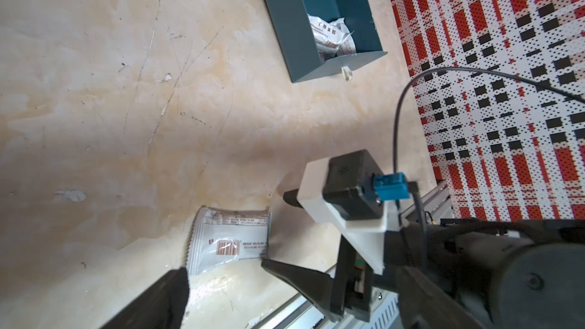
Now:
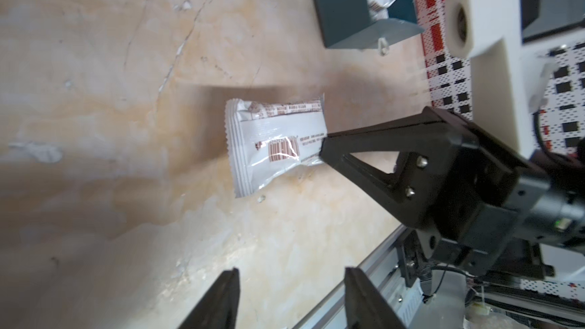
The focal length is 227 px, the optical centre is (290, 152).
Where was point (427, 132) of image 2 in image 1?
moved
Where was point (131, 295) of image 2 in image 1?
[133, 288]
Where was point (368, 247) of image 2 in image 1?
hidden
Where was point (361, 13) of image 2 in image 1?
[313, 56]
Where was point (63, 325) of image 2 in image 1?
[89, 306]
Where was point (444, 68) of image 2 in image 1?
[430, 74]
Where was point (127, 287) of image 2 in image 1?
[130, 282]
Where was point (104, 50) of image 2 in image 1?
[110, 122]
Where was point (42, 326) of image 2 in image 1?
[77, 306]
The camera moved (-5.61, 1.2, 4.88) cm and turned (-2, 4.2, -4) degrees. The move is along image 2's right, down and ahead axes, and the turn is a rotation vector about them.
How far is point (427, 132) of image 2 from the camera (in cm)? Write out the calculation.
Match in image 1: it moved, so can't triangulate
Depth ≈ 13.5 cm
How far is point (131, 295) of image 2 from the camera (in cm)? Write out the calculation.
Match in image 1: (133, 288)
Lens distortion: small, but non-square pixels can throw off triangulation
Depth ≈ 11.9 cm
